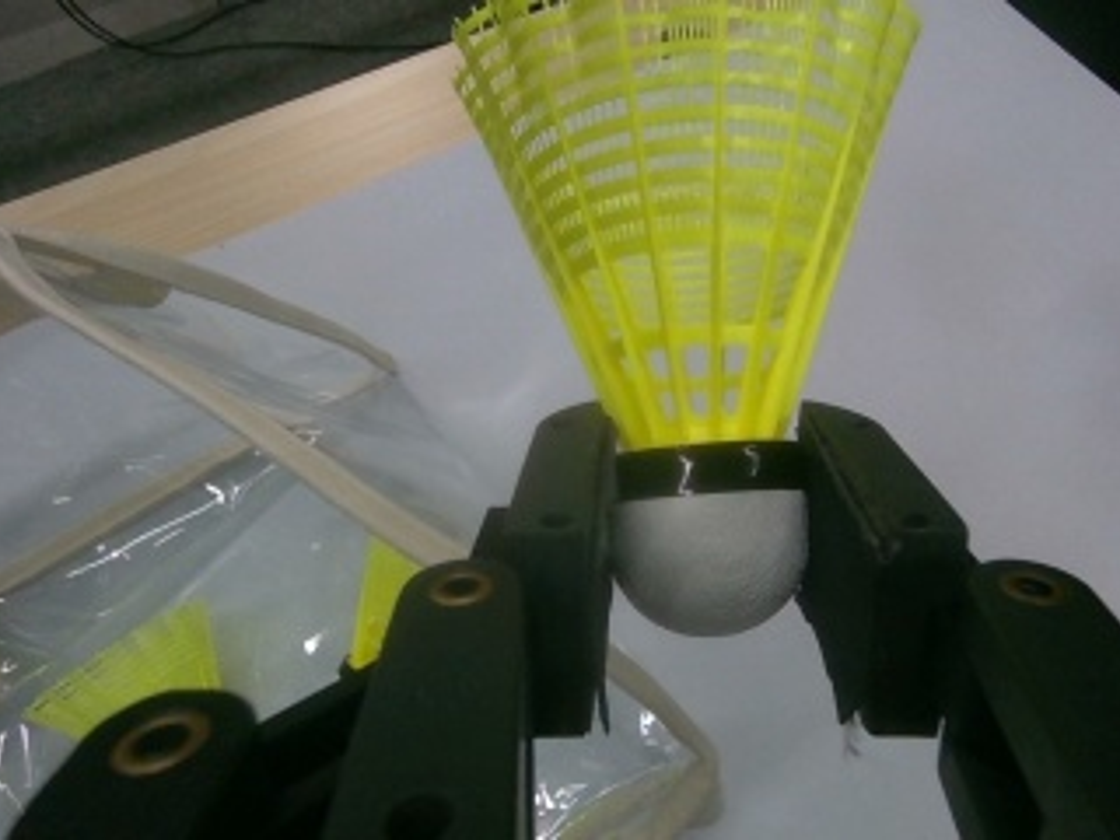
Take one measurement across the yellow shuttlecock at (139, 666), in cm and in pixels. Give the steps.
Real span: about 7.3 cm
Edge pixels: (30, 707), (211, 641)
Apparent span = sqrt((211 - 30)^2 + (707 - 641)^2) = 193 px
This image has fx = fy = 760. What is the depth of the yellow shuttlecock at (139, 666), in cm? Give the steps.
Distance = focal length * real span / apparent span = 760 * 7.3 / 193 = 28.7 cm
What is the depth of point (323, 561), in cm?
34.6
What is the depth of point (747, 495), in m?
0.089
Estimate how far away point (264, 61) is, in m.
1.365
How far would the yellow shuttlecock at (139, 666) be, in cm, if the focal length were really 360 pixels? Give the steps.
Distance = focal length * real span / apparent span = 360 * 7.3 / 193 = 13.6 cm
